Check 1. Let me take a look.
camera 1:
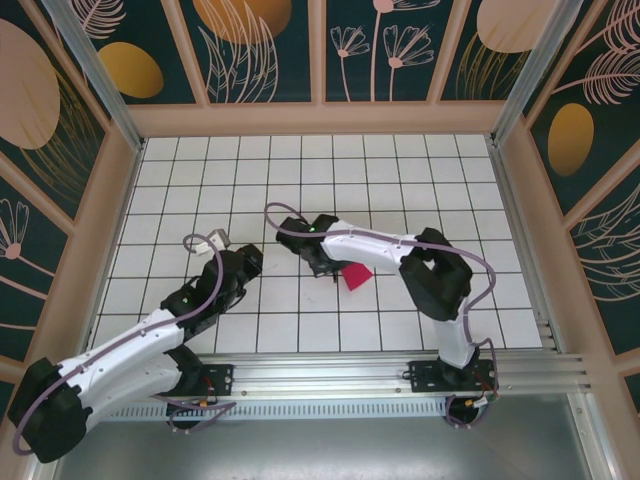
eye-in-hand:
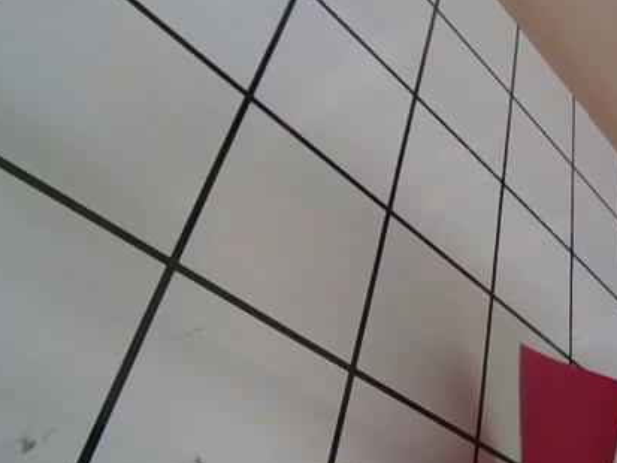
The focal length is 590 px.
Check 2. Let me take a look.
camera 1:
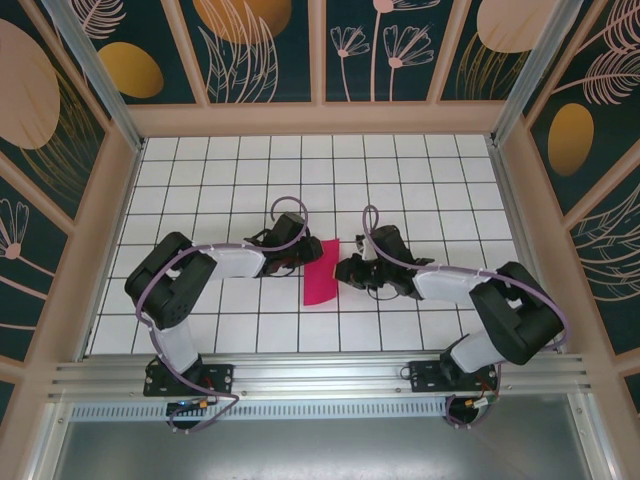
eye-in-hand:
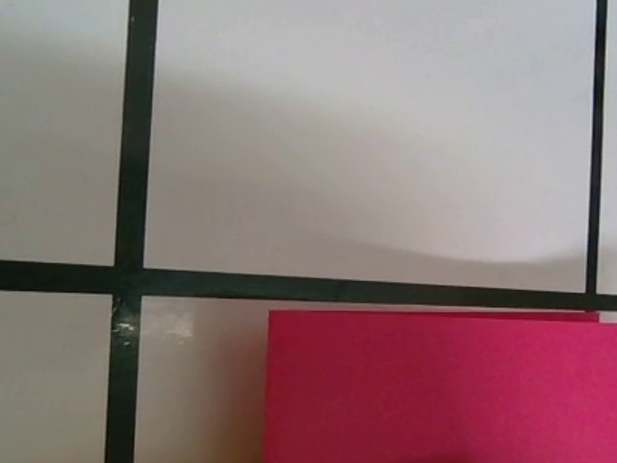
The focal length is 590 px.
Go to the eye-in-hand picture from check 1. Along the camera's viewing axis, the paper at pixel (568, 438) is 255 mm out.
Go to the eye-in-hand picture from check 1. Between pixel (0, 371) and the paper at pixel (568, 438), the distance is 230 mm.
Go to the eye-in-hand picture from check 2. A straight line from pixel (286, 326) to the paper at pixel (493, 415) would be 37 mm long.
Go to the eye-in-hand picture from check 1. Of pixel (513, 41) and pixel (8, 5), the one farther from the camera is pixel (513, 41).
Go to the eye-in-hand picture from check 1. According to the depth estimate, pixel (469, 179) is 405 mm from the camera.
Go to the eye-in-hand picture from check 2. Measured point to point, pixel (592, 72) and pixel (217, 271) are 98 mm apart.
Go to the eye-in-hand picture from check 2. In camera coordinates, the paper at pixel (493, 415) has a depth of 90 mm.
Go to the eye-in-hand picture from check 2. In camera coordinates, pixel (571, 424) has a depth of 93 mm.
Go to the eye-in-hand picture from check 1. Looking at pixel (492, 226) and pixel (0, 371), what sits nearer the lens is pixel (0, 371).
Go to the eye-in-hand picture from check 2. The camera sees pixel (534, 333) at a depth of 94 mm.
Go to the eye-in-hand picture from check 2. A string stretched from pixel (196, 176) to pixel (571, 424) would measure 73 mm.
